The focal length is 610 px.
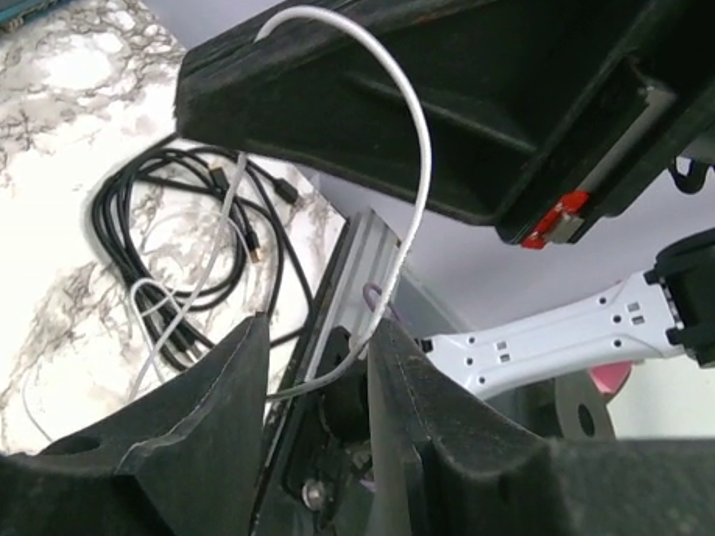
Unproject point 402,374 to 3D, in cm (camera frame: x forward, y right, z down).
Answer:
(10.5, 0.8, 1.8)

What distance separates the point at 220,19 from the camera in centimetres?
68.3

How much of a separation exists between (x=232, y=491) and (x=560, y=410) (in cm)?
88.4

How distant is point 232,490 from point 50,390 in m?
0.395

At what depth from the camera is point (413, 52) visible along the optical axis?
128 mm

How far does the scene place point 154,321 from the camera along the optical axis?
1.678 ft

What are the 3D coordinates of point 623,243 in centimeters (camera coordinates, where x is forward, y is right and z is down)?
(77.2, 33.6, -3.1)

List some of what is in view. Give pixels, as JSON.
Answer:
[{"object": "thin white cable", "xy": [424, 151]}]

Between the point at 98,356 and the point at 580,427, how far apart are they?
722 millimetres

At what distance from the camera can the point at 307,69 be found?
12.7cm

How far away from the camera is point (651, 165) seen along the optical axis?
13.8 cm

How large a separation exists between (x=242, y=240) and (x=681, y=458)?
0.604 meters

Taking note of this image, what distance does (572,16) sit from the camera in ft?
0.424

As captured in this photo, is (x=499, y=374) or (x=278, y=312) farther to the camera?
(x=278, y=312)

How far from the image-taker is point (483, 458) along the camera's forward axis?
7.0 centimetres

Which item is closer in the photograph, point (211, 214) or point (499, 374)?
point (499, 374)

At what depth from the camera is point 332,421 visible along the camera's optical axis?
0.600 meters

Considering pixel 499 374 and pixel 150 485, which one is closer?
pixel 150 485
